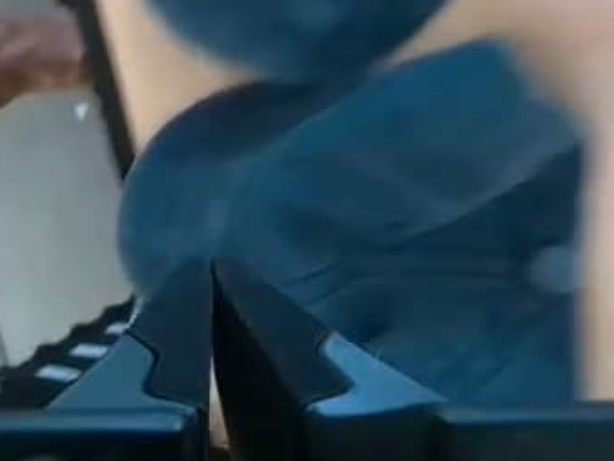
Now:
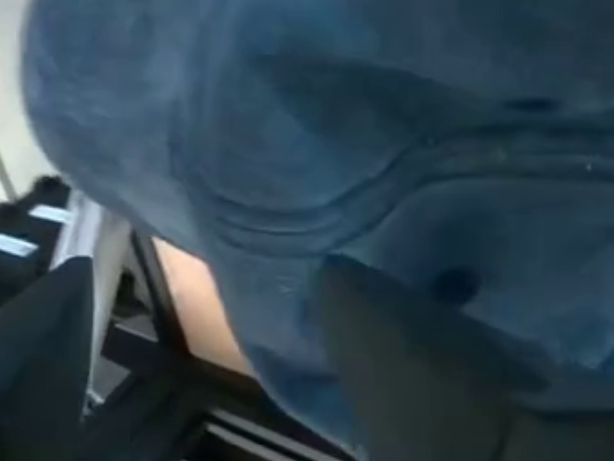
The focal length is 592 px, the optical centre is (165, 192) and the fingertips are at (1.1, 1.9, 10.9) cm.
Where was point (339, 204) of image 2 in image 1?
[304, 280]
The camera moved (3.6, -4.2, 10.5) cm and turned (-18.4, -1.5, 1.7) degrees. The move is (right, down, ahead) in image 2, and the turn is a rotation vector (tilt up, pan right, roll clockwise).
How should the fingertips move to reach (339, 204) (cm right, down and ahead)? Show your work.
Same point in image 1: (304, 280)
Lens distortion: small
With the camera's turn undone = (304, 280) rotated by (18.4, 1.5, -1.7) degrees = (321, 84)
Disparity in y = 84 − 204 = -120 px
Pixels from centre = 84 − 192 = -108 px
Depth = (focal length × move down − pixels from centre × move ahead) ÷ disparity = (592 × (-4.2) − (-108) × 10.5) ÷ (-120) = (-2486.4 − (-1134)) ÷ (-120) = -1352.4 ÷ (-120) = 11.3 cm
Right of the camera = (x − centre x) × depth ÷ focal length = (339 − 165) × 11.3 ÷ 592 = 3.3 cm
Down from the camera = (y − centre y) × depth ÷ focal length = (204 − 192) × 11.3 ÷ 592 = 0.2 cm
Offset = (right, down, depth) − fingertips = (3.3, 0.2, 11.3) − (1.1, 1.9, 10.9) = (2.2, -1.7, 0.4) cm
Would the fingertips close on that exact spot? maybe
